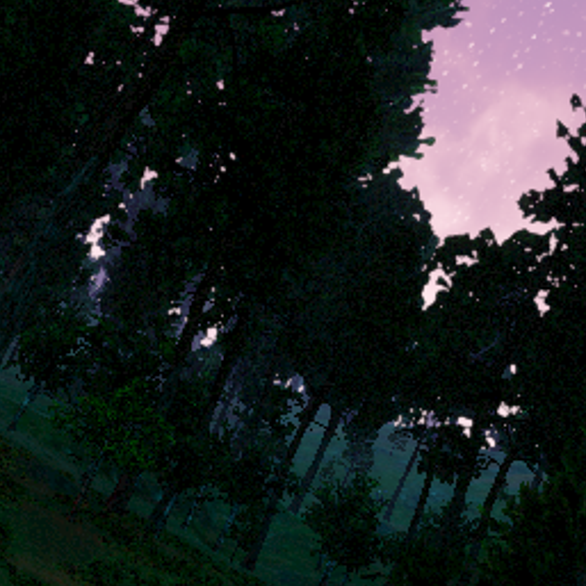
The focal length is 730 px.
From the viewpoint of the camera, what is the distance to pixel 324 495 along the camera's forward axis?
43141 mm

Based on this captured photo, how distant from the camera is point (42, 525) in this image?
23444 millimetres

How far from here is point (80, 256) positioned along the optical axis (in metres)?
60.6

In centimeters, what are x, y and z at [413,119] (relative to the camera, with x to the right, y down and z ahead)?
(1148, -1737, 8033)

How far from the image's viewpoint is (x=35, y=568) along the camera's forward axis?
20.7 metres

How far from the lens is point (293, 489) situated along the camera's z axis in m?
43.2

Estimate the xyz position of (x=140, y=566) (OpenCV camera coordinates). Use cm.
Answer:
(-550, 983, 2485)

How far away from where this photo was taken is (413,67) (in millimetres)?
80930

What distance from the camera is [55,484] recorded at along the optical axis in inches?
1146

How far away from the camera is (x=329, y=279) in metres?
68.1

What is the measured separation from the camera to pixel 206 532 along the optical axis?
52.6 metres

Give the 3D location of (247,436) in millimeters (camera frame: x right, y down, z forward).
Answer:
(-4812, 14278, 71218)
